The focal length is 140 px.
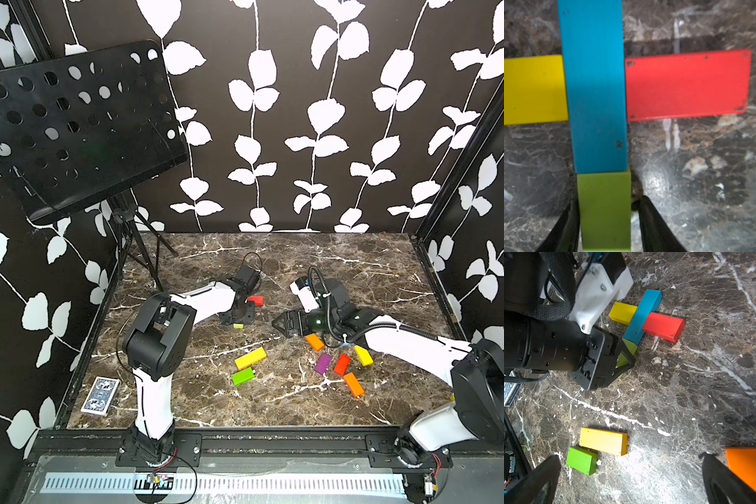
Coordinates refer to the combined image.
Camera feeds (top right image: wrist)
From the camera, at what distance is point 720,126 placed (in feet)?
0.32

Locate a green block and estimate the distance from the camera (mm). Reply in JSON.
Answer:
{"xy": [604, 218], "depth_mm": 81}

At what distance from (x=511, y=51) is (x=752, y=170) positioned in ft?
0.54

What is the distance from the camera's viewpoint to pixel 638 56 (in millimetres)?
81

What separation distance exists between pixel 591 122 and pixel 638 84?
0.096 feet

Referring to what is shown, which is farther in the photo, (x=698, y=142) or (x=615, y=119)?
(x=698, y=142)

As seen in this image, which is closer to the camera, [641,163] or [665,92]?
[665,92]

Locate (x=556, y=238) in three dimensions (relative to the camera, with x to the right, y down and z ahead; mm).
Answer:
(-32, 46, 58)

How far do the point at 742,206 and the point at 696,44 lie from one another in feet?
0.35

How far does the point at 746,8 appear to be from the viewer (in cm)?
8.7

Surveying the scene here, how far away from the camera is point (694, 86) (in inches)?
2.94

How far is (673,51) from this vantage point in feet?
0.28

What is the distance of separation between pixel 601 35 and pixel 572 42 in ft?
0.04

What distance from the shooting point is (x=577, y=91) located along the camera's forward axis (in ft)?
0.21

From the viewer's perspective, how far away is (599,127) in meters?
0.07

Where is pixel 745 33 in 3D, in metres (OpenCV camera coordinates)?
(0.063, -0.049, 0.089)

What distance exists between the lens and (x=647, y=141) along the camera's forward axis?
0.303 feet

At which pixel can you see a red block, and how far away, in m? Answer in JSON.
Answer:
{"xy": [686, 85], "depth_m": 0.074}

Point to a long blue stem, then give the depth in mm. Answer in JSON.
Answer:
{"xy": [595, 87], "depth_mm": 66}
